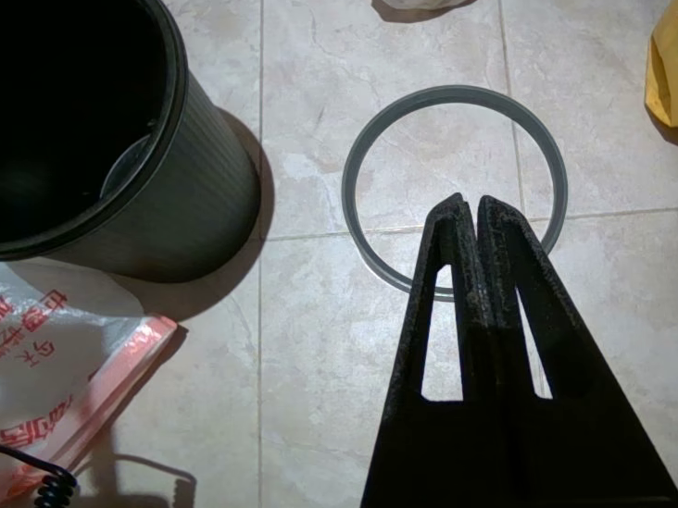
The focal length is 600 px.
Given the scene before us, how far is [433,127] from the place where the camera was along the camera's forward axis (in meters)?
0.70

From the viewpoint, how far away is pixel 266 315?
0.69m

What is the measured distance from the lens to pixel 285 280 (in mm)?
699

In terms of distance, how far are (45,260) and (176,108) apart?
0.28 m

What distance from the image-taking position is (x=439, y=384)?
24.91 inches

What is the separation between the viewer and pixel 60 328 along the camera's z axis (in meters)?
0.66

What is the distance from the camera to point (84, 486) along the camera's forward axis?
692 millimetres

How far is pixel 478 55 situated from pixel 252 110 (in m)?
0.28

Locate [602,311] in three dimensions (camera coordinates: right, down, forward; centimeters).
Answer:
(28.7, 6.3, 62.1)

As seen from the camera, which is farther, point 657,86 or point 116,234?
point 657,86

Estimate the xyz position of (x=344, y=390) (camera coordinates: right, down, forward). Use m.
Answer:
(0.007, 0.148, 0.659)

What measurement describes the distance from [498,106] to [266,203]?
0.30 m

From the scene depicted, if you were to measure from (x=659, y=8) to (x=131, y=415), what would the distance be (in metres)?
0.78

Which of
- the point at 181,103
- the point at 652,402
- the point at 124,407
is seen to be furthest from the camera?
the point at 124,407

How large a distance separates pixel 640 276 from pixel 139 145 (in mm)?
608

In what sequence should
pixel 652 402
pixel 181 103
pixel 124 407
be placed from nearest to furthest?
pixel 181 103 < pixel 652 402 < pixel 124 407

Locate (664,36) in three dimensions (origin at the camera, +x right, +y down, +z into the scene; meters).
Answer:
(0.358, -0.241, 0.607)

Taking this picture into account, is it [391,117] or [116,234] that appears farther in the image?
[391,117]

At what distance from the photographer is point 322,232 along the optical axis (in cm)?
70.2

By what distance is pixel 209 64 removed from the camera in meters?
0.78

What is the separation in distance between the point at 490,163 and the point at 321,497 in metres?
0.41

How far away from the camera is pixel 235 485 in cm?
66.0

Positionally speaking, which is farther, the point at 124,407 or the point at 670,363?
the point at 124,407
